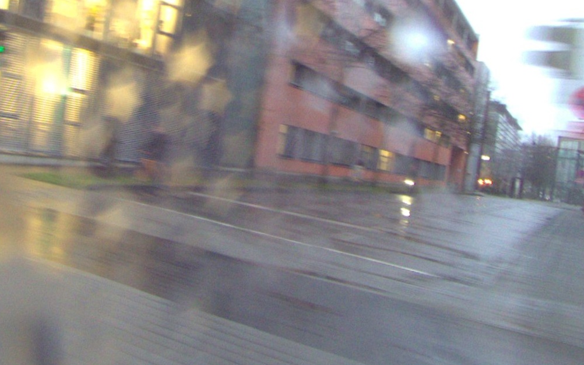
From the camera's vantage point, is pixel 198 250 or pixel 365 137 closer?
pixel 198 250

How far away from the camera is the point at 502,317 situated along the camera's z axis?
23.5 feet

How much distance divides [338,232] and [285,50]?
2096 centimetres

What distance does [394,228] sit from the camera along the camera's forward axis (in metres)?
15.3

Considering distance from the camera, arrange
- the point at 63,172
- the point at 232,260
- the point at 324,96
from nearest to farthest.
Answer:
the point at 232,260 < the point at 63,172 < the point at 324,96

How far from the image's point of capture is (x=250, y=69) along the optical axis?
28.9m

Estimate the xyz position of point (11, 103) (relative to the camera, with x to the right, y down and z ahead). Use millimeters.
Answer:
(-8268, -2250, 15878)

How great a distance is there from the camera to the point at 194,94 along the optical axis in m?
24.5

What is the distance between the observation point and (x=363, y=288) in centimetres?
748

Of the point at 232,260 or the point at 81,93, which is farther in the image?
the point at 81,93

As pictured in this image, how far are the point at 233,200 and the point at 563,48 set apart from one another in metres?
10.5

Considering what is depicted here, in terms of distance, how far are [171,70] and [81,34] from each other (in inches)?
210

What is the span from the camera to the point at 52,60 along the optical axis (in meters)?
20.1

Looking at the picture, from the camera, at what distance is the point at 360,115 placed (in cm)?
4449

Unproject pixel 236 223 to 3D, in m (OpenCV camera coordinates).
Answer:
(-1.11, 0.77, 11.25)

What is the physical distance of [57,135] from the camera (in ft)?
58.0

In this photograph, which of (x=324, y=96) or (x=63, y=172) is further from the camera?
(x=324, y=96)

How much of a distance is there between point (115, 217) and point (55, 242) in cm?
270

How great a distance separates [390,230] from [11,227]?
32.1 ft

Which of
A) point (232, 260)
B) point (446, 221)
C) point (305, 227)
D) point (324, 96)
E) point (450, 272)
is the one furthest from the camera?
point (324, 96)

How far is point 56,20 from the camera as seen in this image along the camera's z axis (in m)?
17.3

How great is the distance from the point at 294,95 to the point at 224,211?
70.8 feet

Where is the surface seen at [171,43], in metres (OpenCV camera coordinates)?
(-4.90, -5.48, 22.91)
